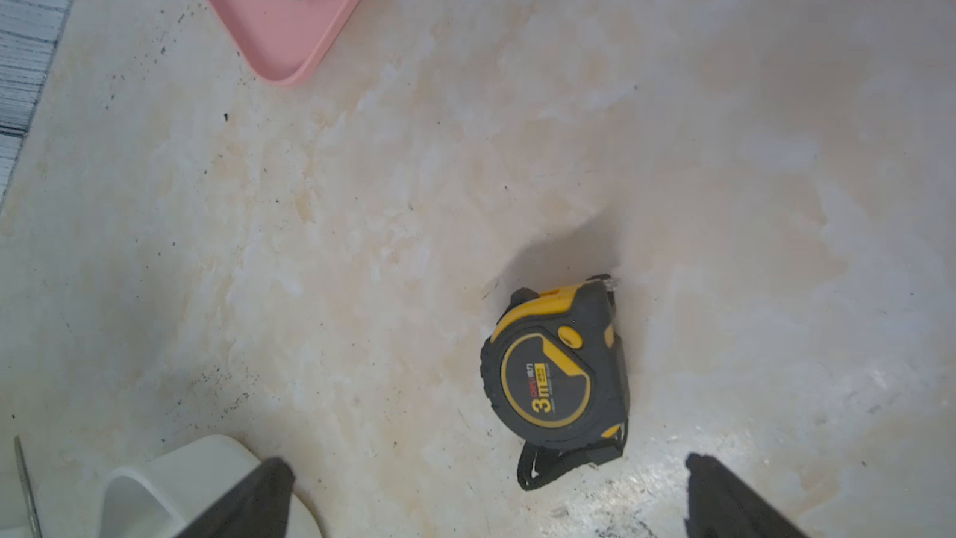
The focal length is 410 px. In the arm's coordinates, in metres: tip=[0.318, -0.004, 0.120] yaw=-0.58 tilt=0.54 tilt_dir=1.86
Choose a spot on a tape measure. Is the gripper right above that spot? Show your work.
Tape measure: at (554, 375)
Where the gripper would land: (573, 346)
Gap right in the image ≈ -0.008 m
Gap up in the image ≈ -0.013 m
Image right, in the arm's axes = (cos(yaw), sin(yaw)) = (cos(-0.58), sin(-0.58)) = (0.836, -0.548)
Image up, in the arm's axes = (-sin(yaw), cos(yaw)) = (0.548, 0.836)
Move = gap right × image right + gap up × image up = -0.008 × (0.836, -0.548) + (-0.013) × (0.548, 0.836) = (-0.014, -0.006) m
Goal = tip + move = (0.318, -0.004) + (-0.014, -0.006) = (0.304, -0.010) m
Distance to move = √((-0.014)² + (-0.006)²) = 0.015 m
Lined up (within 0.02 m)? 0.015 < 0.02, so yes
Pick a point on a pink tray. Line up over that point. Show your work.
Pink tray: at (285, 29)
Where the gripper would land: (573, 346)
Gap right in the image ≈ -0.184 m
Gap up in the image ≈ 0.145 m
Image right, in the arm's axes = (cos(yaw), sin(yaw)) = (cos(-0.58), sin(-0.58)) = (0.836, -0.548)
Image up, in the arm's axes = (-sin(yaw), cos(yaw)) = (0.548, 0.836)
Move = gap right × image right + gap up × image up = -0.184 × (0.836, -0.548) + 0.145 × (0.548, 0.836) = (-0.074, 0.222) m
Goal = tip + move = (0.318, -0.004) + (-0.074, 0.222) = (0.244, 0.218) m
Distance to move = √((-0.074)² + 0.222²) = 0.234 m
Lined up already (within 0.02 m)? 0.234 ≥ 0.02, so no
